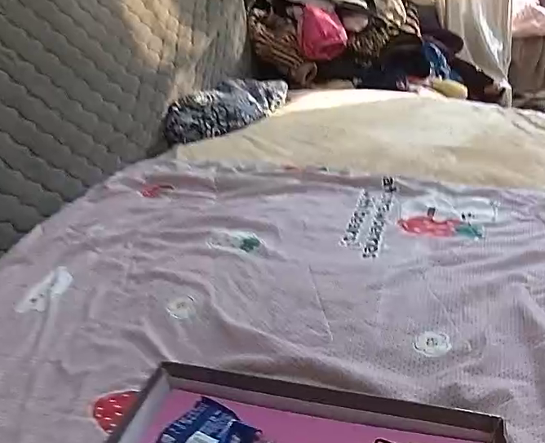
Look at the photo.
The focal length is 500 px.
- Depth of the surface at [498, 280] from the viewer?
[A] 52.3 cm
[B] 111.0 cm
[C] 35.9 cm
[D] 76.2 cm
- A
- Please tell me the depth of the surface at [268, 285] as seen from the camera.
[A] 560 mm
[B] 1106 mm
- A
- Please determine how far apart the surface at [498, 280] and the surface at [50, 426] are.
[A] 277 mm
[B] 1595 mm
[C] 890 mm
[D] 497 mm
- D
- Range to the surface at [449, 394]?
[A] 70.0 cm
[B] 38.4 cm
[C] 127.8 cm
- B
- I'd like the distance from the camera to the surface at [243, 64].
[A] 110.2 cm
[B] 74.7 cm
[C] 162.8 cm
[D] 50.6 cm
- C
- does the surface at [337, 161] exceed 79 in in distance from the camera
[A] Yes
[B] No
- B
